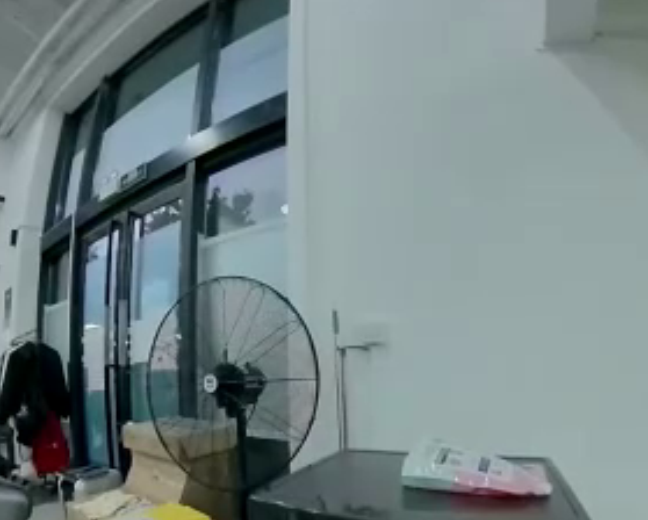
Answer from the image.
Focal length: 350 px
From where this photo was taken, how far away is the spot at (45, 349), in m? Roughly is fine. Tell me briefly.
2.6 m or so.
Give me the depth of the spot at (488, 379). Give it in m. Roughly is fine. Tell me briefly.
Roughly 1.1 m.
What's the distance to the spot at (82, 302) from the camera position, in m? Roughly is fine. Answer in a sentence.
I'd estimate 3.0 m.
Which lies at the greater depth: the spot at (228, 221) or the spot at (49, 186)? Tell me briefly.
Farther: the spot at (49, 186)
